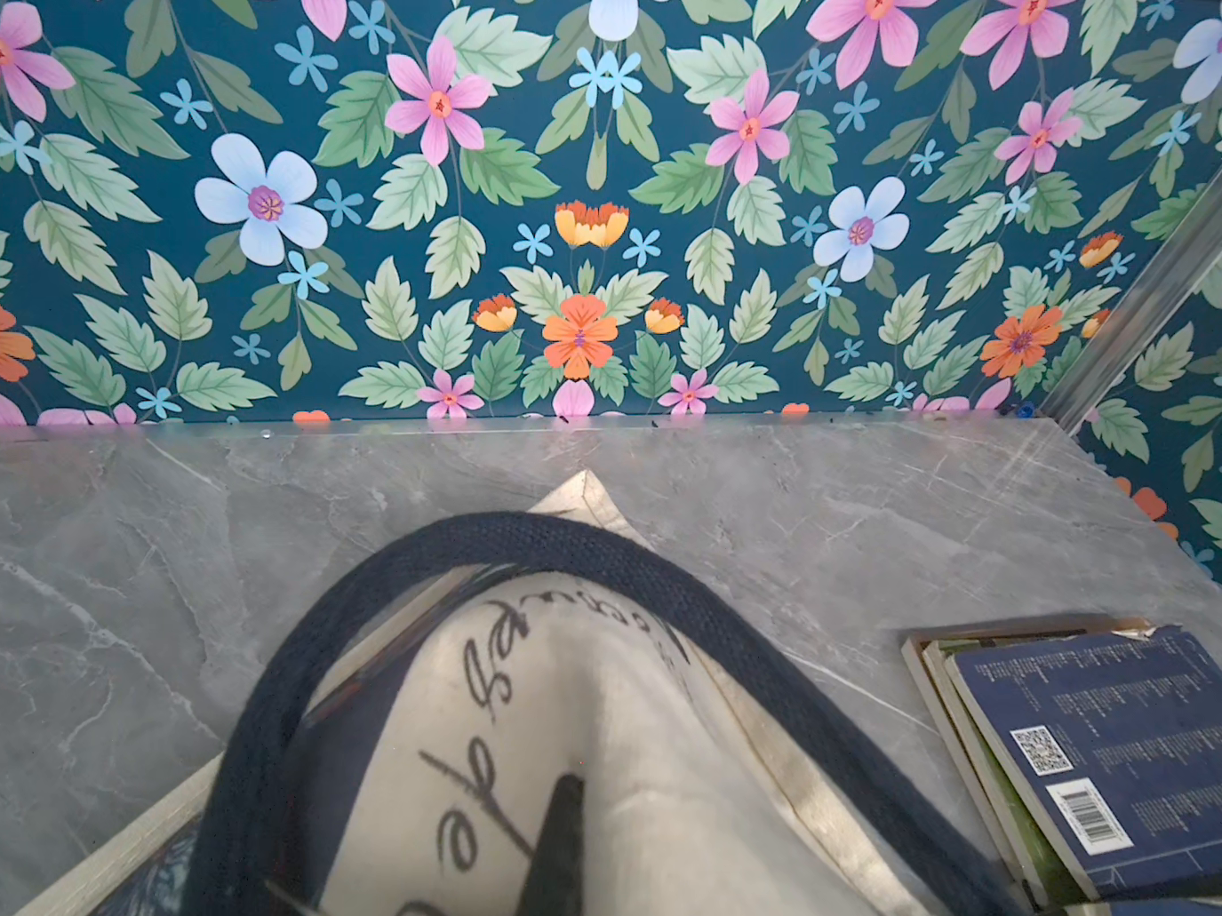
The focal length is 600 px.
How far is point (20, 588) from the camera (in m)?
0.409
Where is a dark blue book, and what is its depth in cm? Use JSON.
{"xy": [1164, 791], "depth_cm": 35.0}
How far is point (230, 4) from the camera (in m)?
0.375
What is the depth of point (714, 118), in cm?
46.1
